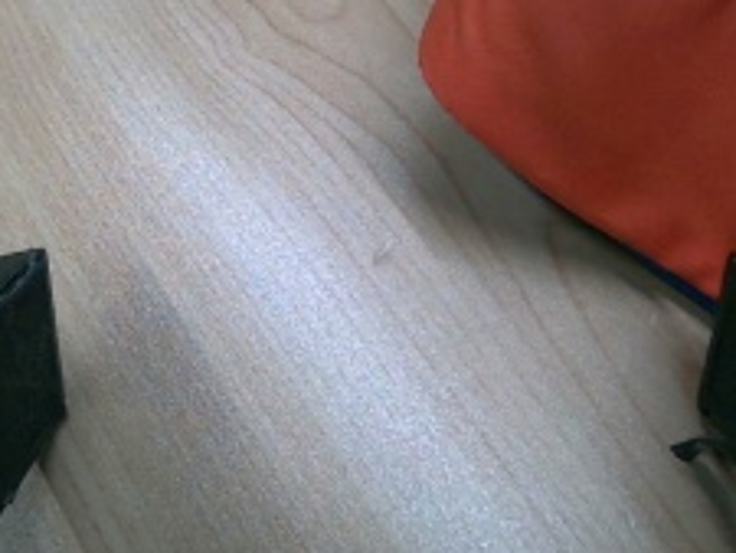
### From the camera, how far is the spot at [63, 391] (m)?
0.095 m.

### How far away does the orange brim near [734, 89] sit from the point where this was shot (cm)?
8.8 cm.

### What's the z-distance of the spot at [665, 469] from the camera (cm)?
9.8 cm.

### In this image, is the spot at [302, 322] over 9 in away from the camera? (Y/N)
N.

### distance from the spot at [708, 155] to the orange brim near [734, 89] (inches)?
0.3 in.

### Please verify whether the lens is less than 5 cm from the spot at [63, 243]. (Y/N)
N.

